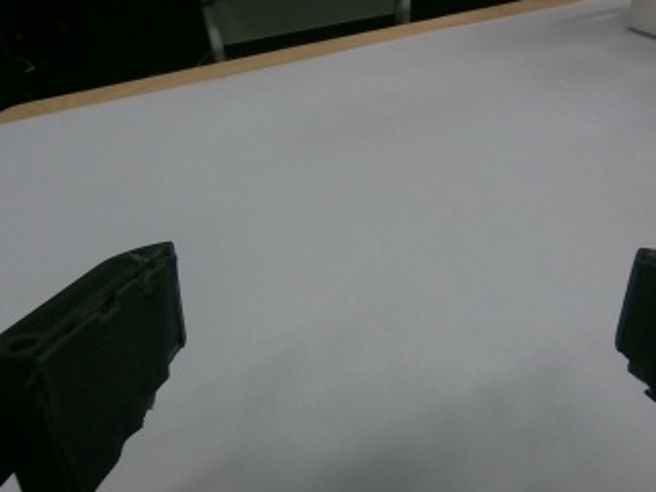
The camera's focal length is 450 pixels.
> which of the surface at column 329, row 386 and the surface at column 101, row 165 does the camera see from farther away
surface at column 101, row 165
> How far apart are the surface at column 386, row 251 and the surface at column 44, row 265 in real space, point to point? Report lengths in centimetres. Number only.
17.0
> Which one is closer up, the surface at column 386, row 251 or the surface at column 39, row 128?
surface at column 386, row 251
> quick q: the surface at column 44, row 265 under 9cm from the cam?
No.
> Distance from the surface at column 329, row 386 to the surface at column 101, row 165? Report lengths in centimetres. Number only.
22.5
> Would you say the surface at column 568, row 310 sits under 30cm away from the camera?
Yes.
